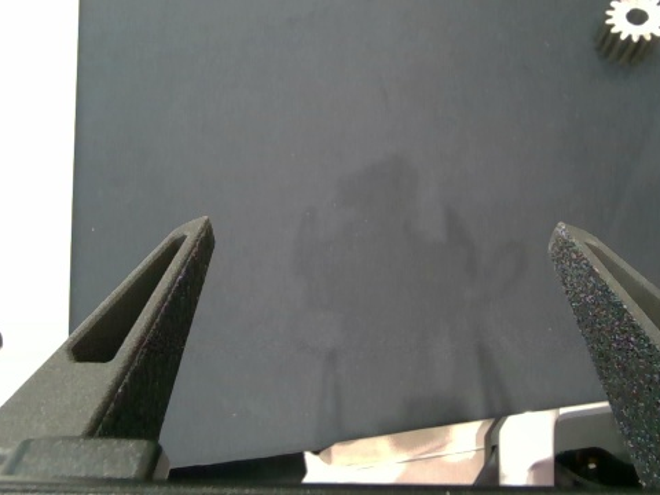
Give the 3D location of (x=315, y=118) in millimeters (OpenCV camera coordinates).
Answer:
(-12, -106, 368)

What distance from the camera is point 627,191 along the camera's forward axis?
1.001 feet

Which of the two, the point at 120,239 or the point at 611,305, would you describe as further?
the point at 120,239

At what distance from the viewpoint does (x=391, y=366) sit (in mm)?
305

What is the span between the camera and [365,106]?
36.2cm

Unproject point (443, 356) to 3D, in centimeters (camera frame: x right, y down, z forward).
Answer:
(7.7, 7.4, 30.0)

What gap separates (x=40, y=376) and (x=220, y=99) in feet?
1.161

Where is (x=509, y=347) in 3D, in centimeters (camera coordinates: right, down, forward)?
(12.0, 6.7, 29.3)

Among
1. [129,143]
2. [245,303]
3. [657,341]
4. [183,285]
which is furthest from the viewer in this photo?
[129,143]

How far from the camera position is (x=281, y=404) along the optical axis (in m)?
0.312

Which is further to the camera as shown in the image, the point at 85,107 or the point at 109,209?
the point at 85,107

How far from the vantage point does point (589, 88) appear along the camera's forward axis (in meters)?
0.330

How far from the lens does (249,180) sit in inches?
14.32

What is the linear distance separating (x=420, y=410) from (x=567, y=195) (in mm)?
183

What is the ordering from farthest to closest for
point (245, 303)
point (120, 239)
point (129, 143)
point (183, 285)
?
1. point (129, 143)
2. point (120, 239)
3. point (245, 303)
4. point (183, 285)

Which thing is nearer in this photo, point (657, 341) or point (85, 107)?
point (657, 341)

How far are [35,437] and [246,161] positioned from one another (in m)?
0.322

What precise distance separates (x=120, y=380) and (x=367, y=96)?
0.332m

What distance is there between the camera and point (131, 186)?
15.05 inches

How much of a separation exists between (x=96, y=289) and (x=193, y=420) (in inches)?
5.23

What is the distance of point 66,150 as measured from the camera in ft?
1.330

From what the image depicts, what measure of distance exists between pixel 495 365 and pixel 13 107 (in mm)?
483

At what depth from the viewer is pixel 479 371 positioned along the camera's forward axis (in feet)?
0.961
